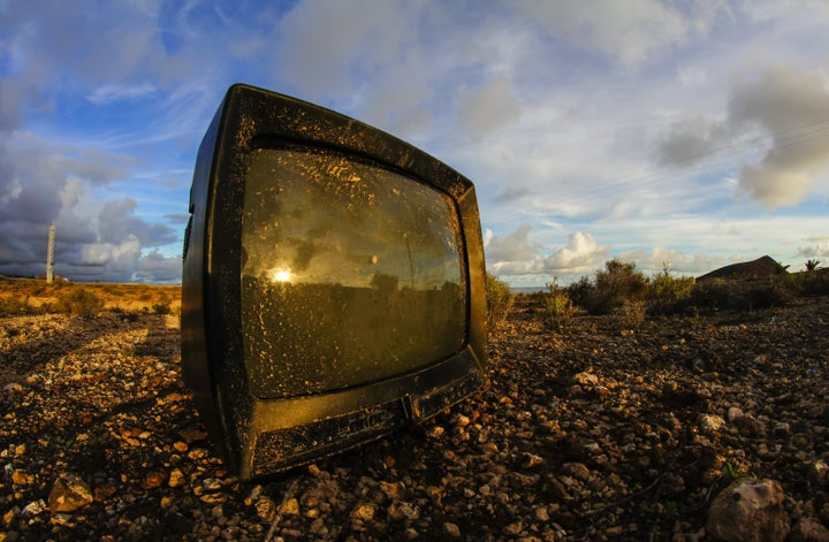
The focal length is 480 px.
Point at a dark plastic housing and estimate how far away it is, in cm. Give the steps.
Location: (334, 289)
Opposite edges: (313, 106), (334, 451)
Size in the image = sqrt((334 - 313)**2 + (451 - 106)**2) = 346 px
Real size ~ 34.9 cm
Distance = focal length * real size / size in the image = 480 * 34.9 / 346 = 48.4 cm
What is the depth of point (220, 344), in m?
0.40
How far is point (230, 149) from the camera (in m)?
0.41
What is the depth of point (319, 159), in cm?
50.1
